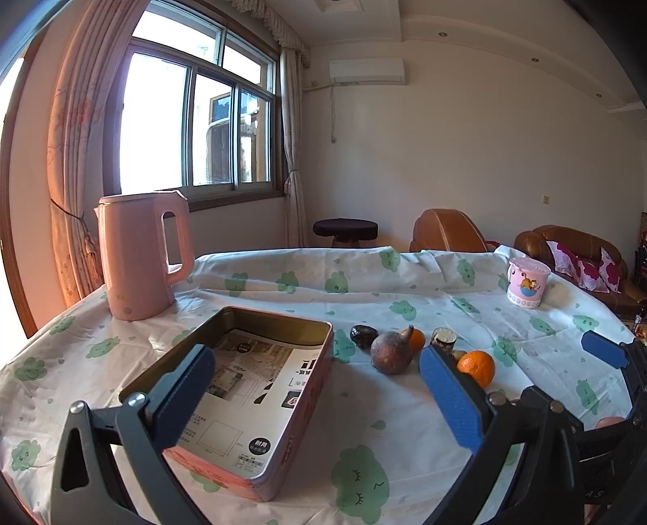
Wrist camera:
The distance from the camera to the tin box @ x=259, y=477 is 10.7 cm.
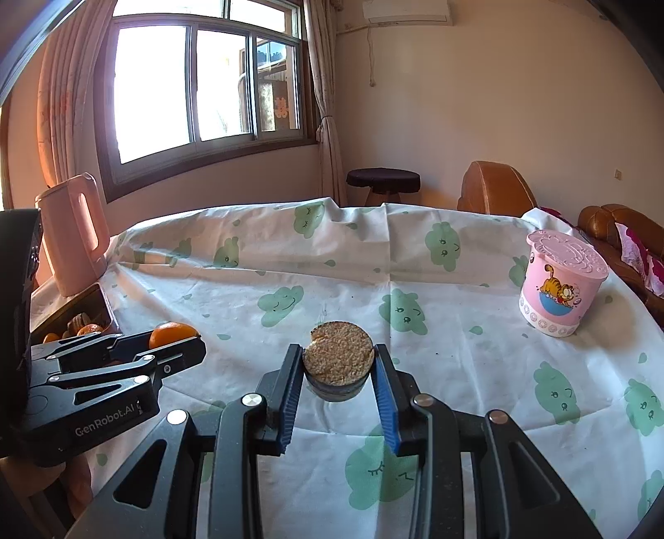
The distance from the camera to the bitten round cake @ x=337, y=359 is 10.8 cm.
